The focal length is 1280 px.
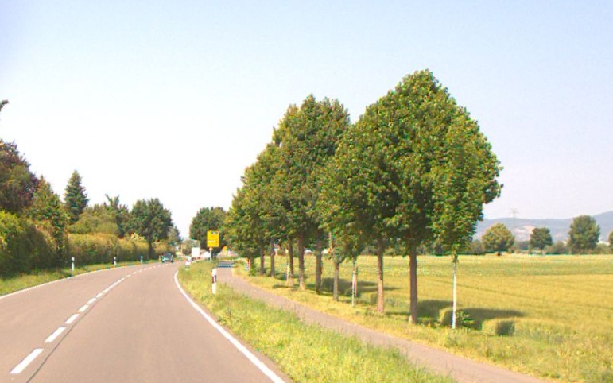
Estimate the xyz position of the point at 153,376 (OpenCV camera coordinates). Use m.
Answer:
(-1.90, 2.20, 15.88)

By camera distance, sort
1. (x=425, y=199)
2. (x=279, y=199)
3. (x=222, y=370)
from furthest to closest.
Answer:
(x=279, y=199)
(x=425, y=199)
(x=222, y=370)

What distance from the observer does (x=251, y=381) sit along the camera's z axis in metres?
15.6

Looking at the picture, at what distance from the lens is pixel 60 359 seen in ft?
59.6

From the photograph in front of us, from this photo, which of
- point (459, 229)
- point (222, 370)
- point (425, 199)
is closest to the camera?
point (222, 370)

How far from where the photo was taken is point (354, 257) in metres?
64.1

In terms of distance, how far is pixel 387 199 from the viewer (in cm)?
4535

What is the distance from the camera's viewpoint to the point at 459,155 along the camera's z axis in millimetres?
40758

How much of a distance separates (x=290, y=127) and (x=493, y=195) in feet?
103

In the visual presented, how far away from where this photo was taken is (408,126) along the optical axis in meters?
45.8

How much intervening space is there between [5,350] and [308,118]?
57570mm

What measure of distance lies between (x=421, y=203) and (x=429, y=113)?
3218 millimetres

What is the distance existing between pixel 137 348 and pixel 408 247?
25.6 metres

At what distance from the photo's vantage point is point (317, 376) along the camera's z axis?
50.2 ft

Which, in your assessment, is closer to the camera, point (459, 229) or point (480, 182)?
point (459, 229)

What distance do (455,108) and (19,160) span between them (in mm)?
38224

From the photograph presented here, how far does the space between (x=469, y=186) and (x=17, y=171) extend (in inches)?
1602

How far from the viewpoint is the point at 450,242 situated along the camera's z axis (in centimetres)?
4118

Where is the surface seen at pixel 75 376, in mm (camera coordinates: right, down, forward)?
(-2857, 2185, 15641)

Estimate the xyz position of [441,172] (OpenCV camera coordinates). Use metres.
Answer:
(4.24, -0.54, 41.41)

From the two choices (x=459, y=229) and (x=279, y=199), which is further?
(x=279, y=199)

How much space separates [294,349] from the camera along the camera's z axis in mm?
18387
